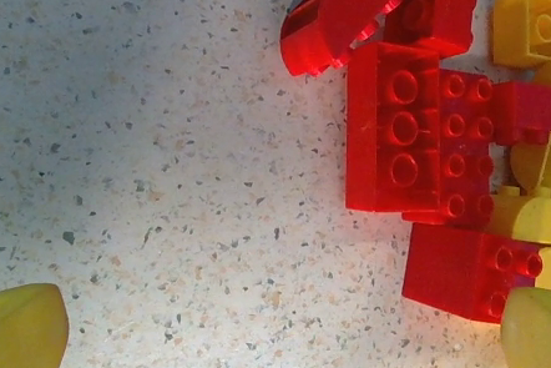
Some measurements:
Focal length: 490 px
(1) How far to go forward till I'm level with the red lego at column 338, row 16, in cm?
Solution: 9.8 cm forward.
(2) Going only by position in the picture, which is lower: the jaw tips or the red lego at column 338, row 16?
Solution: The jaw tips are lower in the picture.
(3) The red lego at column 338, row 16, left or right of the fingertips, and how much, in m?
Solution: 0.018 m right, roughly.
